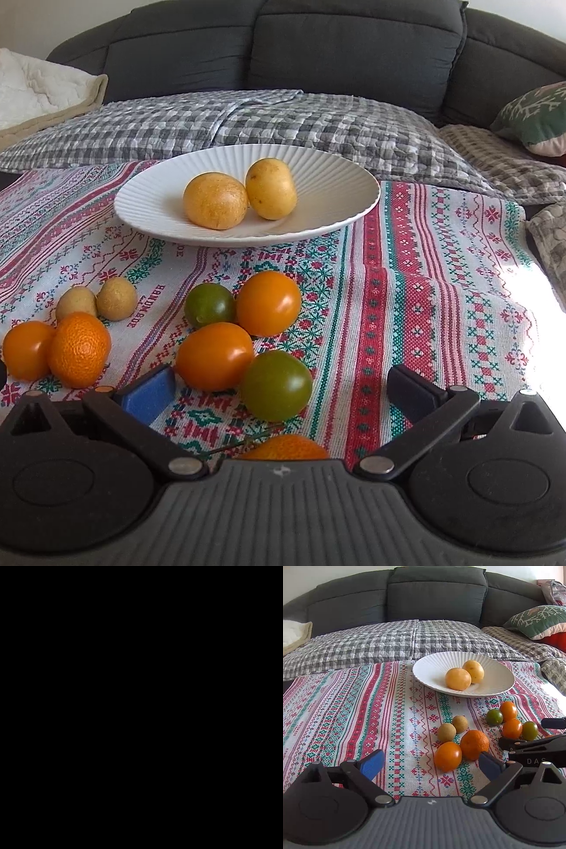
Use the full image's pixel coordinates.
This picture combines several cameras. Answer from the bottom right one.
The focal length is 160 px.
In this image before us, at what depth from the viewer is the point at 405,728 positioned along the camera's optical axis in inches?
9.09

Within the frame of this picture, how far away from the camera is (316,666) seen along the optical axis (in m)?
0.430

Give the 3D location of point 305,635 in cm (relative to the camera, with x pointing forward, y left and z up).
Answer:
(75.6, 76.6, 47.4)

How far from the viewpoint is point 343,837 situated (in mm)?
35

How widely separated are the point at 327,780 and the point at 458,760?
0.143 m

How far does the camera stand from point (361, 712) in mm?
271

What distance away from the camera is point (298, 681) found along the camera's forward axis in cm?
40.7

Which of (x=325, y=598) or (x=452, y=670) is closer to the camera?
(x=452, y=670)

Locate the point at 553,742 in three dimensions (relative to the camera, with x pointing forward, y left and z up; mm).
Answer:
(127, -135, -35)

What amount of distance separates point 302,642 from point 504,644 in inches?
42.52

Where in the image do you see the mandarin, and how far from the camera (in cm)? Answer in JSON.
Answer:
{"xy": [474, 748], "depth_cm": 18.0}

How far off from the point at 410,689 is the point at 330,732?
17.0cm

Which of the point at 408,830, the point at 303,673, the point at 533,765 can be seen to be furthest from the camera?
the point at 303,673

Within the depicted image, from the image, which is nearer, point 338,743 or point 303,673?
point 338,743

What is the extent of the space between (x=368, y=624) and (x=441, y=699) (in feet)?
2.637

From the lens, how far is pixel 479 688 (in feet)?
1.037

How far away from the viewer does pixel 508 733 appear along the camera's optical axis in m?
0.209

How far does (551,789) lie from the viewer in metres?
0.051
